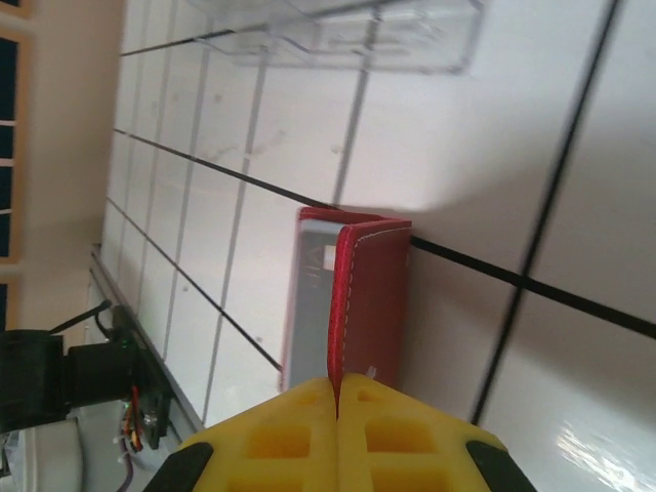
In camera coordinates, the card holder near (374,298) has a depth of 14.1cm.
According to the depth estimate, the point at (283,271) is 23.9cm from the camera.
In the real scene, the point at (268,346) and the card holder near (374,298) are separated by 12.8cm, point to point.
